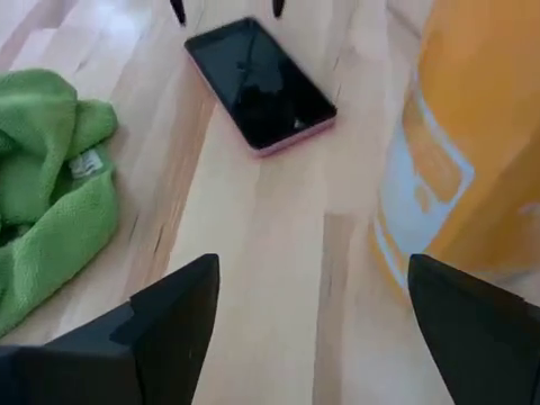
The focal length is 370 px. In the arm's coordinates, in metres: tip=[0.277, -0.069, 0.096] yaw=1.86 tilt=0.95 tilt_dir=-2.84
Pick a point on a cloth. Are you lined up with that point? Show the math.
Cloth: at (9, 203)
Going straight down, the gripper lands at: (304, 351)
Offset right in the image ≈ -0.182 m
Offset up in the image ≈ 0.083 m
Image right, in the arm's axes = (cos(yaw), sin(yaw)) = (cos(1.86), sin(1.86)) = (-0.285, 0.958)
Image up, in the arm's axes = (-sin(yaw), cos(yaw)) = (-0.958, -0.285)
Move = offset right × image right + offset up × image up = -0.182 × (-0.285, 0.958) + 0.083 × (-0.958, -0.285) = (-0.028, -0.198) m
Target = tip + move = (0.277, -0.069) + (-0.028, -0.198) = (0.249, -0.267) m
Length of the move = √((-0.028)² + (-0.198)²) = 0.200 m
Lined up (within 0.02 m)? 0.200 ≥ 0.02, so no
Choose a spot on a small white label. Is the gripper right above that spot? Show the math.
Small white label: at (87, 165)
Going straight down, the gripper lands at: (304, 351)
Offset right in the image ≈ -0.153 m
Offset up in the image ≈ 0.127 m
Image right, in the arm's axes = (cos(yaw), sin(yaw)) = (cos(1.86), sin(1.86)) = (-0.285, 0.958)
Image up, in the arm's axes = (-sin(yaw), cos(yaw)) = (-0.958, -0.285)
Move = offset right × image right + offset up × image up = -0.153 × (-0.285, 0.958) + 0.127 × (-0.958, -0.285) = (-0.078, -0.183) m
Target = tip + move = (0.277, -0.069) + (-0.078, -0.183) = (0.199, -0.252) m
Length of the move = √((-0.078)² + (-0.183)²) = 0.199 m
Lined up (within 0.02 m)? 0.199 ≥ 0.02, so no
